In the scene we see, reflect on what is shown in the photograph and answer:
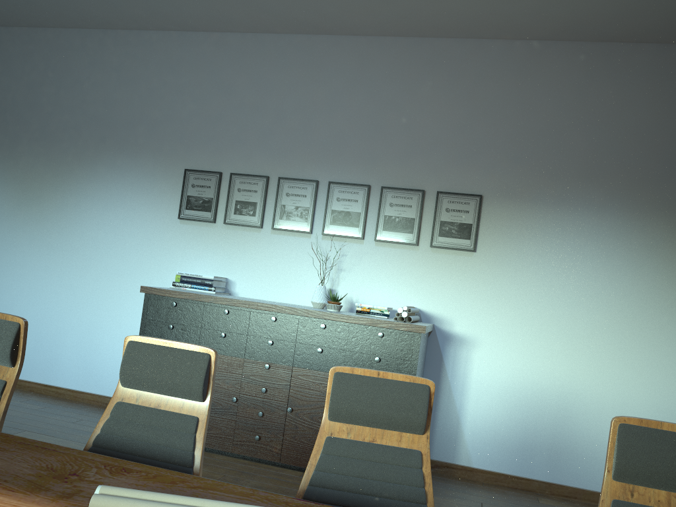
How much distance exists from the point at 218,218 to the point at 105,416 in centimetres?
344

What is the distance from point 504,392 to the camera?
15.9 ft

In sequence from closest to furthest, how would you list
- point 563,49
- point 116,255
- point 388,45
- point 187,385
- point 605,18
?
point 187,385 < point 605,18 < point 563,49 < point 388,45 < point 116,255

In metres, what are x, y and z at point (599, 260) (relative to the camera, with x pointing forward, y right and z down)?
(4.72, 2.11, -0.16)

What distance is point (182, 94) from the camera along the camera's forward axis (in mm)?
5659

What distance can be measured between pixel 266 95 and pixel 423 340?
273 centimetres

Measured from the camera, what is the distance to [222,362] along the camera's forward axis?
15.2ft

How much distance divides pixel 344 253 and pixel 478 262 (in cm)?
116

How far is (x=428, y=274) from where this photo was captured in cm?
503

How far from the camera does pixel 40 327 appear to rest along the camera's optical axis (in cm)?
589

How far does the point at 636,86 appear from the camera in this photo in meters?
4.72

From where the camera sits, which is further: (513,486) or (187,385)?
(513,486)

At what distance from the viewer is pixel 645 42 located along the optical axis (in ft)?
15.5

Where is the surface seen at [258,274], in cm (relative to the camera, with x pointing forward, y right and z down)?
(538, -73, -5)

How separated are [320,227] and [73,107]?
2.91 meters

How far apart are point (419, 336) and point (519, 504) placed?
1480 millimetres

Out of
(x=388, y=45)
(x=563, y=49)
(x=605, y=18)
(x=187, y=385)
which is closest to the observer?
(x=187, y=385)

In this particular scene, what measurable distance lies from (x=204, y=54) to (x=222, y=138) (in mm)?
862

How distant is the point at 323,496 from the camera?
2065 millimetres

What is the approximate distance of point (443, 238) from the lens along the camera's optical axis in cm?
499

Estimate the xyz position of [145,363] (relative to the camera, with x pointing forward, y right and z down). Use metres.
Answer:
(2.25, -0.74, 0.32)

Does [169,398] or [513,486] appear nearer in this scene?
[169,398]
